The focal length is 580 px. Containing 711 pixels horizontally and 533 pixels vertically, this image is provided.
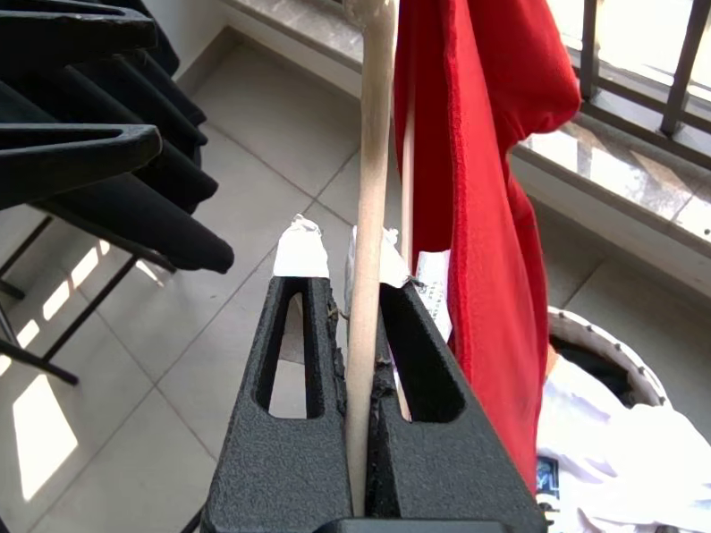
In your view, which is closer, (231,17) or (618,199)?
(618,199)

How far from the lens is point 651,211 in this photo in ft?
3.06

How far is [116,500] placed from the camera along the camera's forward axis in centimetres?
134.6

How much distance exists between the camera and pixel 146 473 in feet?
4.42

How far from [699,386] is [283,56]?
136.4 centimetres

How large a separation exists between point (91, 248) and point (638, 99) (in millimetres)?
1476

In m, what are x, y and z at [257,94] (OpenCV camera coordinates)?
(-0.306, -0.529, 1.753)

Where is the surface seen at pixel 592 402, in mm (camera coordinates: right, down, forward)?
(299, 175, 780)

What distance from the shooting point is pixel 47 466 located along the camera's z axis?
1456 millimetres

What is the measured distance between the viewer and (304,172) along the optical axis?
157.5 centimetres

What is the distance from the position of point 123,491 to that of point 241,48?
1371 mm

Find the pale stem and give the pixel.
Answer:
[369,207]

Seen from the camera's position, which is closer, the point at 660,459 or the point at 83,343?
the point at 660,459

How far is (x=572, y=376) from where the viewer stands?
31.79 inches

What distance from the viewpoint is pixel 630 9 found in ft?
2.74

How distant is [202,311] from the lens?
1.49 meters

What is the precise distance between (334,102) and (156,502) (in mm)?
1134

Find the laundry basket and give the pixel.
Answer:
(605, 342)

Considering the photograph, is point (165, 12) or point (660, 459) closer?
point (660, 459)
